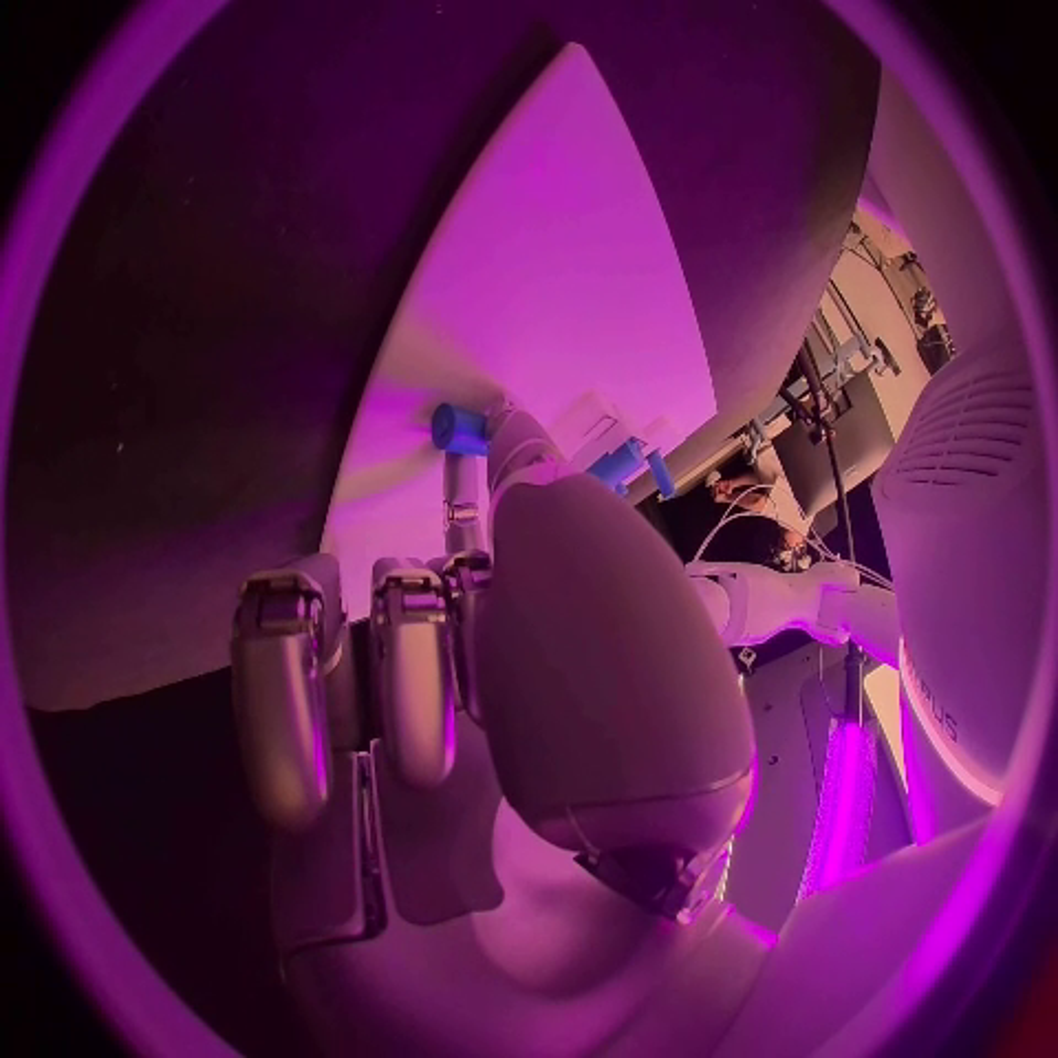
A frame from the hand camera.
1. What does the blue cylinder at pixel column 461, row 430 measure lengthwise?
approximately 2.0 cm
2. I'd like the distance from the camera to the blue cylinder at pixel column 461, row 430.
approximately 10.5 cm
